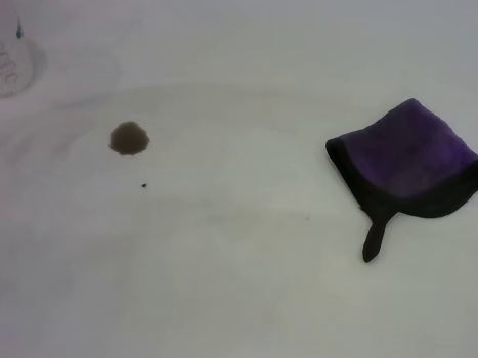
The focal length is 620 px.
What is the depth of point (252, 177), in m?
0.58
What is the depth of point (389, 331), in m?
0.50
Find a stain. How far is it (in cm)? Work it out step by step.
Location: (128, 139)
Edge pixels: (117, 152), (141, 128)
Apparent size = sqrt((141 - 117)^2 + (152 - 128)^2) = 34 px
Actual size: about 3.3 cm
Distance = focal length * actual size / apparent size = 620 * 3.3 / 34 = 60.2 cm
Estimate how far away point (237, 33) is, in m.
0.68
